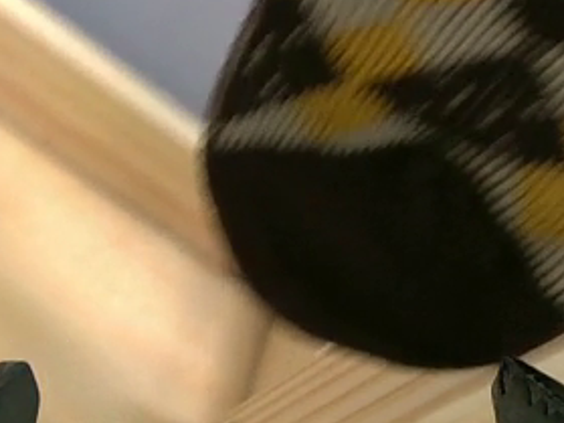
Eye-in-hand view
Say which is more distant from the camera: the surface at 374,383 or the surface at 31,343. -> The surface at 31,343.
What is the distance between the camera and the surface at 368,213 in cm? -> 13.9 centimeters.
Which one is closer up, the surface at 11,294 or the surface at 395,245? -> It's the surface at 395,245.
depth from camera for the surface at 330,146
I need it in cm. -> It's 13.2 centimeters away.
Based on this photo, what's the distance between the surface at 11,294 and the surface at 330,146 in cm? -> approx 18.1 centimeters
